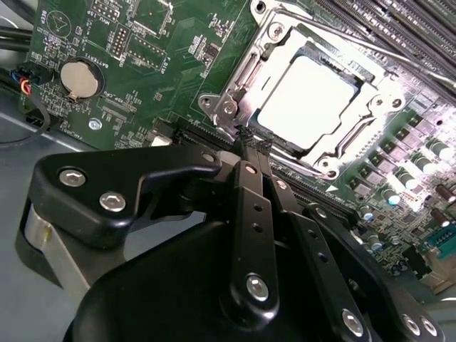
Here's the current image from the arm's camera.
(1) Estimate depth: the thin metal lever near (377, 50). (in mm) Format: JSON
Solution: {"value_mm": 146}
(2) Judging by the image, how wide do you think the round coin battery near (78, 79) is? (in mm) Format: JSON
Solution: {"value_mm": 23}
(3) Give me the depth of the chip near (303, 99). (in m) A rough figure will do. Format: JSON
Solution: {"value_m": 0.15}
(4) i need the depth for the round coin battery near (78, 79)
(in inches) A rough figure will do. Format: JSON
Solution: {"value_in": 6}
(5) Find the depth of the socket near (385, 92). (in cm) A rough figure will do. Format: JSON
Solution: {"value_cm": 16}
